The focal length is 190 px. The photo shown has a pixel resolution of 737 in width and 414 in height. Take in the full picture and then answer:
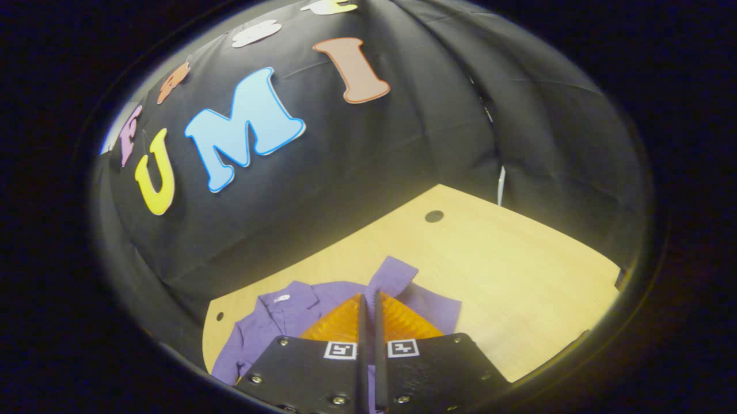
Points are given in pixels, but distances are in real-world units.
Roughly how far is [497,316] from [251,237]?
2.102ft

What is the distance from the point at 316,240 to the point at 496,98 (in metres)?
0.801

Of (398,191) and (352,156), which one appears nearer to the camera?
(352,156)

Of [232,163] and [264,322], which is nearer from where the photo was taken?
[264,322]

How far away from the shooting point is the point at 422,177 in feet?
1.914

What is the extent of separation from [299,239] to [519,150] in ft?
2.685

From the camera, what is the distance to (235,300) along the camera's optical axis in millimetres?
466

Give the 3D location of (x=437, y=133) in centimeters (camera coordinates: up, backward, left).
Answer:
(28.8, -51.9, -21.7)

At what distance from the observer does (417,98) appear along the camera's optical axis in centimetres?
45.7

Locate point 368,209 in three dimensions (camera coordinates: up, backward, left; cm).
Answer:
(0.9, -57.0, 0.4)

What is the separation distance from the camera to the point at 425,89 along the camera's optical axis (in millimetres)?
442

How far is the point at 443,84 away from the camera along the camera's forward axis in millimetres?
435

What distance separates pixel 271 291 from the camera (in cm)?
46.6

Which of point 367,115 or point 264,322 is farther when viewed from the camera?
point 367,115

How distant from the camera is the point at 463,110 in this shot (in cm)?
48.0

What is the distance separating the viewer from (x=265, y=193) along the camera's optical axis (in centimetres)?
44.8

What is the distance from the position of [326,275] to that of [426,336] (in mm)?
415

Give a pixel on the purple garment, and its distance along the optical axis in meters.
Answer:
[287, 313], 0.360 meters
